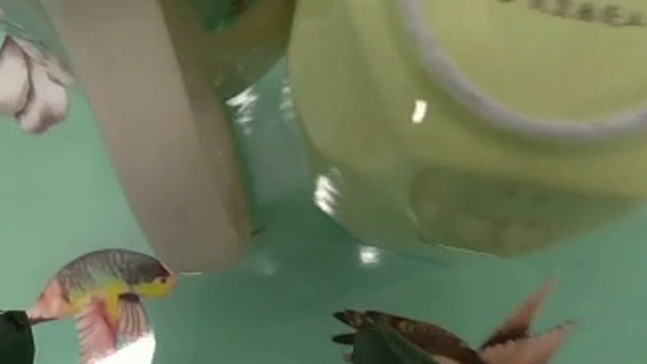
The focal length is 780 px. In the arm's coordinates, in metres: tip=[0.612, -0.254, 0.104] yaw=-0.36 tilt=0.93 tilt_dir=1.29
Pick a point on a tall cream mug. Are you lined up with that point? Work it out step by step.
Tall cream mug: at (129, 60)
Going straight down, the gripper lands at: (228, 318)
Offset right in the picture ~ -0.006 m
Offset up in the picture ~ 0.046 m
Picture right, in the arm's axes = (cos(yaw), sin(yaw)) = (cos(-0.36), sin(-0.36)) = (0.936, -0.352)
Picture up, in the arm's axes = (-sin(yaw), cos(yaw)) = (0.352, 0.936)
Move = offset right * picture right + offset up * picture up = -0.006 * (0.936, -0.352) + 0.046 * (0.352, 0.936) = (0.011, 0.045) m
Goal = tip + move = (0.612, -0.254) + (0.011, 0.045) = (0.623, -0.209) m
Length of the move = sqrt(0.011**2 + 0.045**2) = 0.046 m
Lined up (within 0.02 m)? 0.046 >= 0.02, so no
